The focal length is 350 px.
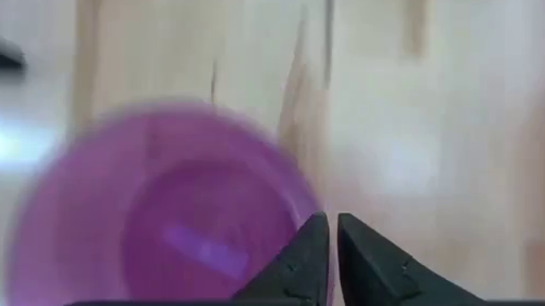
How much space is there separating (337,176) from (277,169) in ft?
0.093

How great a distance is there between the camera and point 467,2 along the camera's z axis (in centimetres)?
15.9

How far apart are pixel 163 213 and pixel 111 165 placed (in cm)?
3.6

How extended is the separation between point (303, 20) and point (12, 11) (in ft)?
0.513

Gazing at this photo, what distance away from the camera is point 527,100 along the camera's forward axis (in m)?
0.149

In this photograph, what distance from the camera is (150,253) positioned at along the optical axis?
0.172 metres

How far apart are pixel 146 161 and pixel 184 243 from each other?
0.045m

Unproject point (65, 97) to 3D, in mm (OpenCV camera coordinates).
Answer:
(-106, -28, 189)

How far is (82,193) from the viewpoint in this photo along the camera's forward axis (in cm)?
18.1

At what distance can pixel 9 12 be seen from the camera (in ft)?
0.657

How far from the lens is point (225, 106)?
173mm

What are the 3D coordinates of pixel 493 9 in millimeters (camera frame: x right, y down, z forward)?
(103, -67, 156)

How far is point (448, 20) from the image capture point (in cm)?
15.9

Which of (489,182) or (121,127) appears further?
(121,127)

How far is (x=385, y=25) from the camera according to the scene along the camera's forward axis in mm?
164

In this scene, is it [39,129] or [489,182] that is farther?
[39,129]

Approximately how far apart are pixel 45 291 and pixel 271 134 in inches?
5.34

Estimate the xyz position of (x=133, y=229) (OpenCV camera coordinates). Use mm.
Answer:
(-67, 38, 175)

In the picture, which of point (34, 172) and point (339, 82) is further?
point (34, 172)

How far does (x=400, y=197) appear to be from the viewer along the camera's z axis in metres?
0.153

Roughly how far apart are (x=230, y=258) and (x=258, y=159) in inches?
1.90
